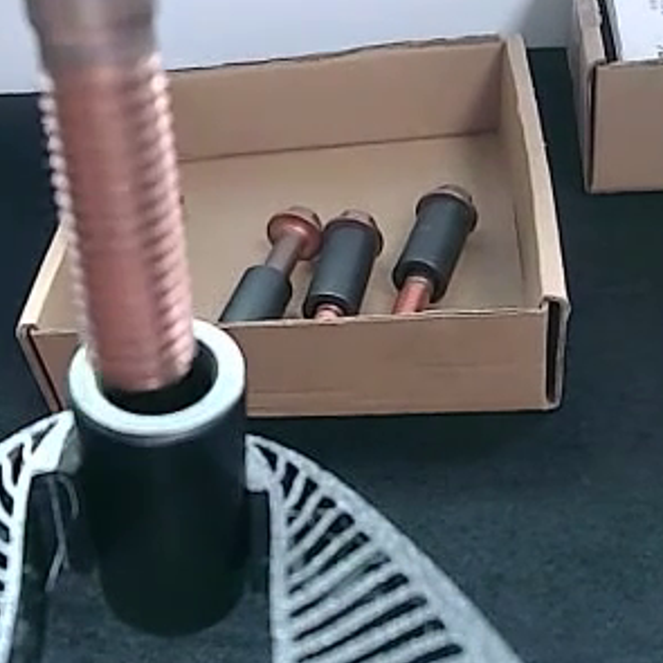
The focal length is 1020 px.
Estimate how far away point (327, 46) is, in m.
0.47
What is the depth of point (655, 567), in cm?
24.9
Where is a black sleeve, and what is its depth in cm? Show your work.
Location: (160, 484)
Endpoints: (78, 488), (246, 474)
Size in the image = √((246 − 78)² + (488 − 474)²) = 169 px
True size ≈ 2.0 cm
Distance = focal length × true size ÷ size in the image = 1020 × 2.0 ÷ 169 = 12.1 cm
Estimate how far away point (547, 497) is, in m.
0.27
